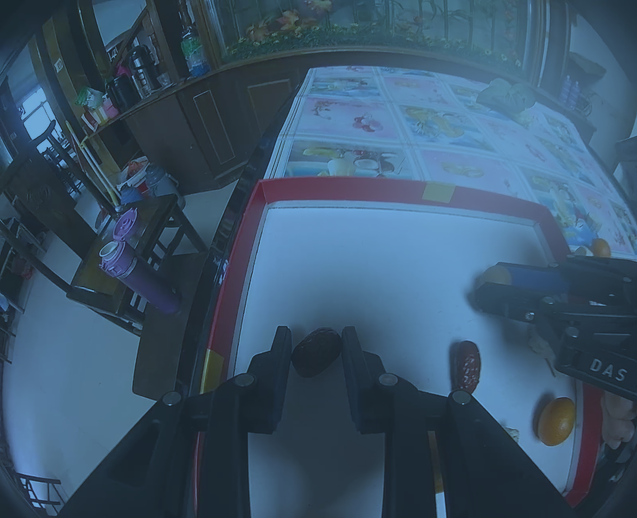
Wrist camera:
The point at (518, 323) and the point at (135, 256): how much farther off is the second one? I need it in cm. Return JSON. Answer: {"result_cm": 22.3}
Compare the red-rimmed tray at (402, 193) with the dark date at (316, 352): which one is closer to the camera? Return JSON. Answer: {"result": "dark date"}
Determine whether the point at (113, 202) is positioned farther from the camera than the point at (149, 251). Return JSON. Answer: {"result": true}
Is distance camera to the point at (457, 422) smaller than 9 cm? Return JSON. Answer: {"result": true}
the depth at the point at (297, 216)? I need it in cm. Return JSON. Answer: {"result_cm": 18.1}
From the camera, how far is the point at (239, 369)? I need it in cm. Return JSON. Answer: {"result_cm": 12.6}
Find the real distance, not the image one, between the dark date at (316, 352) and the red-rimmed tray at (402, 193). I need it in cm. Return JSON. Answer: {"result_cm": 12.7}
